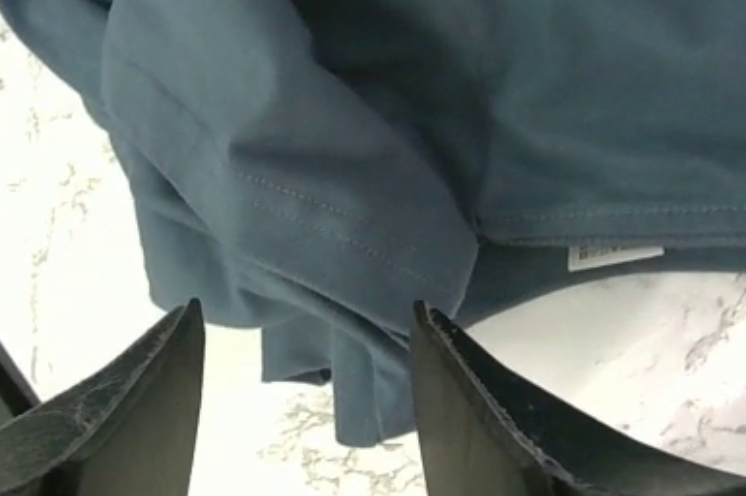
1. Would moving the gripper to the right take it away from the small white tag @ (582, 256)? True or false?
False.
2. Moving the fabric @ (409, 28) horizontally to reach the small white tag @ (582, 256): right or left?
right
3. Assess: does a 2.4 cm forward motion of the gripper take the fingertips past the small white tag @ (582, 256)? True or false?
False.
4. Moving 5 cm along the pointing direction, do the gripper's fingertips overshoot the fabric @ (409, 28)? True or false?
False.
